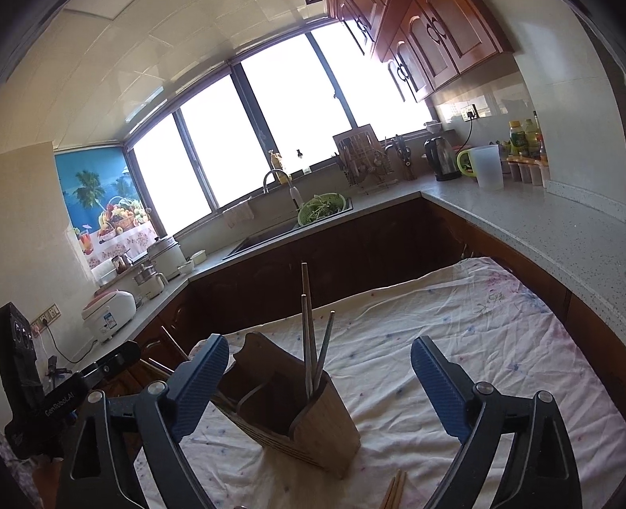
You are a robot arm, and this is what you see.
How far is it from the spot at (264, 220) over to the spot at (420, 284)? (Unit: m)
Answer: About 1.46 m.
For this image, is the spot at (278, 96) less than 0.9 m away from the camera?
Answer: No
Depth estimate for the spot at (264, 220), please. (Unit: m)
Answer: 1.78 m or so.
distance camera the spot at (277, 412)
(Unit: m)
Answer: 0.22 m, roughly.
camera to the spot at (420, 284) distance pls
(Unit: m)
Answer: Its depth is about 0.47 m.
Along the viewing direction, how far away is the spot at (381, 120)? (Unit: m)
Answer: Maybe 1.61 m.
Let me check the distance from the spot at (381, 120) to the spot at (458, 210). (Unit: m)
Answer: About 1.26 m apart.
